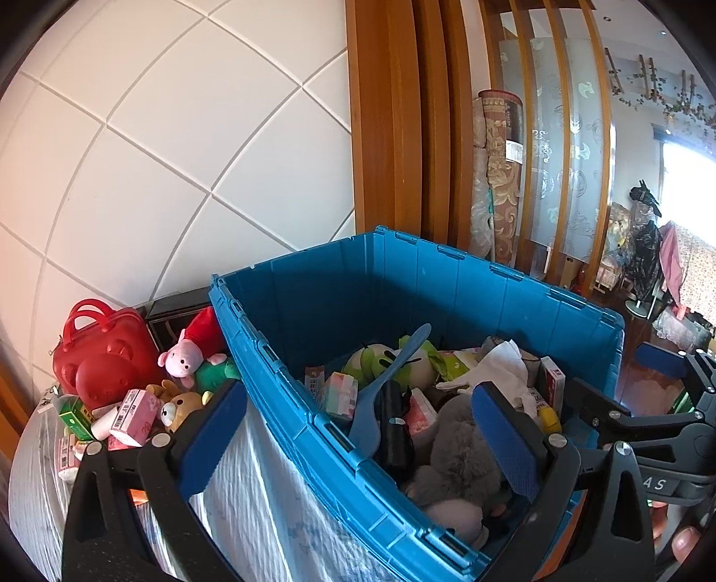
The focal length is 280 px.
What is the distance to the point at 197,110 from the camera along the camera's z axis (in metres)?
0.519

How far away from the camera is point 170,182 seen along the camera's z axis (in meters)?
0.569

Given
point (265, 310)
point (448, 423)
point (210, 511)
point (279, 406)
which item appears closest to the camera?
point (279, 406)

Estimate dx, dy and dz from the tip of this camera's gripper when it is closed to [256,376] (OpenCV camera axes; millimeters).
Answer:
(-102, 41, 133)

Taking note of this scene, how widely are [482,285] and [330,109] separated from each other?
2.266 ft

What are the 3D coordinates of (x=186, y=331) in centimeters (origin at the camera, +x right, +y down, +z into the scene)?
(-38.3, 6.6, 53.7)

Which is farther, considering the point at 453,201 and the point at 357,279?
the point at 453,201

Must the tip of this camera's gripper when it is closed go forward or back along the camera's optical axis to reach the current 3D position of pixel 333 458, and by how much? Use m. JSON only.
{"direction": "forward", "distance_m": 0.041}

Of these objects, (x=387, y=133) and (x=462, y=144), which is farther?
(x=462, y=144)

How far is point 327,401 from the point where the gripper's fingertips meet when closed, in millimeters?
266

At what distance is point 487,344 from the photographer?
1.327 ft

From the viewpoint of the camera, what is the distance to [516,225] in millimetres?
1095

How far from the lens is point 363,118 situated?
0.673 meters

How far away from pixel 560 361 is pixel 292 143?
33.25 inches

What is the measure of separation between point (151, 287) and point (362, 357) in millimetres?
647

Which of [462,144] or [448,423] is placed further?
[462,144]

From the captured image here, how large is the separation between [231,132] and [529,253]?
149.2cm

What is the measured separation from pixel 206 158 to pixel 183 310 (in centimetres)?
41.5

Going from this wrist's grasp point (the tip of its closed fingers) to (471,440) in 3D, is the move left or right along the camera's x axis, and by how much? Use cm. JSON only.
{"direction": "right", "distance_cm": 11.2}

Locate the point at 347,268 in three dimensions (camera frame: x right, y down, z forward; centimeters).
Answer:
(-2.1, -7.6, 63.1)

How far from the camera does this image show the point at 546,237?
1154 mm

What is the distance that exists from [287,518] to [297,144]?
0.901 metres

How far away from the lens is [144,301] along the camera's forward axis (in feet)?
2.123

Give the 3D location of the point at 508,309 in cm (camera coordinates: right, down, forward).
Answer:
(26.3, 1.3, 42.8)

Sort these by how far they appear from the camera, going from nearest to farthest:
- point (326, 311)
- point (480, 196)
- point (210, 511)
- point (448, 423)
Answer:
point (448, 423) → point (210, 511) → point (326, 311) → point (480, 196)

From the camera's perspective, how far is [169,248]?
2.098 ft

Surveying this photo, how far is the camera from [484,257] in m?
1.116
